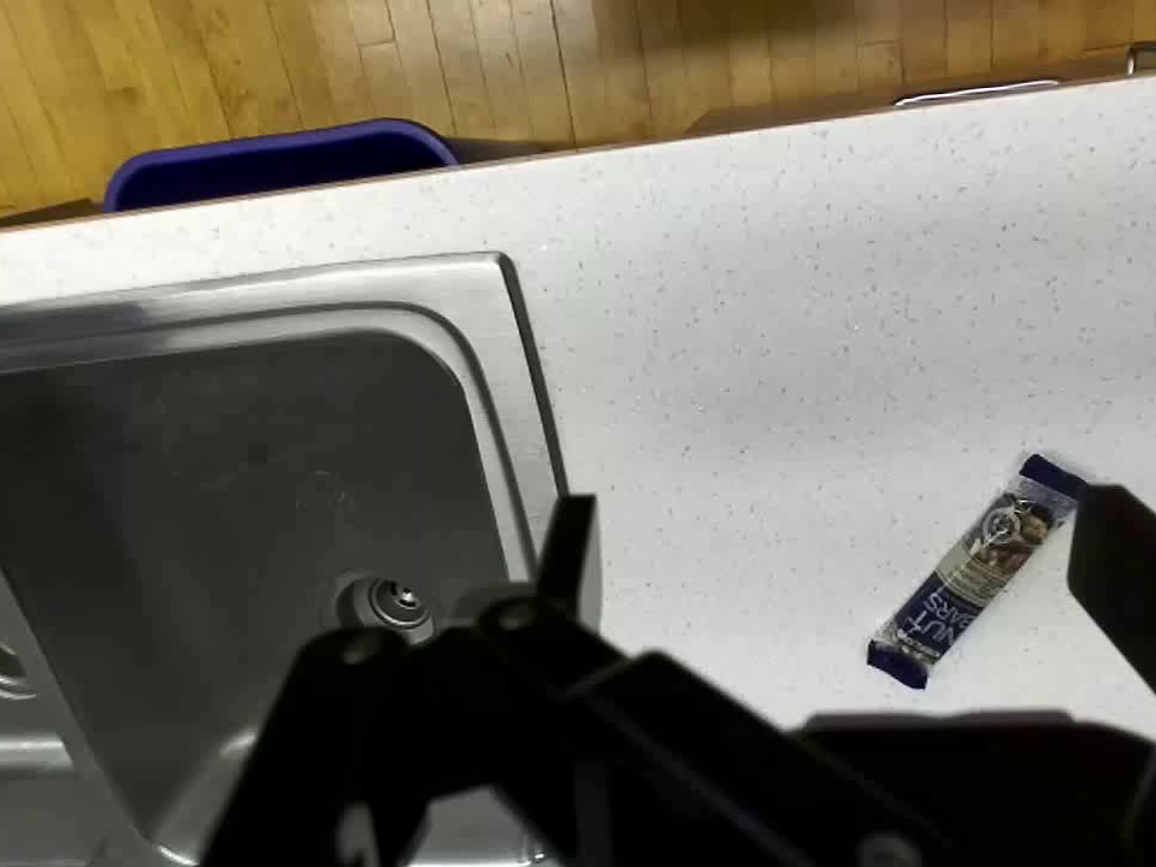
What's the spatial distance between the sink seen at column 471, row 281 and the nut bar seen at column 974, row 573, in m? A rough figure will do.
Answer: 0.32 meters
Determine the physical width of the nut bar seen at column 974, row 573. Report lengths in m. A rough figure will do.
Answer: 0.04 meters
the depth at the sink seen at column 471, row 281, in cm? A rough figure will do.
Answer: 47 centimeters
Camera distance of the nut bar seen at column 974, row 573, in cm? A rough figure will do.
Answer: 49 centimeters
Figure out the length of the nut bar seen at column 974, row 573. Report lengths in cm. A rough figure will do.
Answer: 16 centimeters
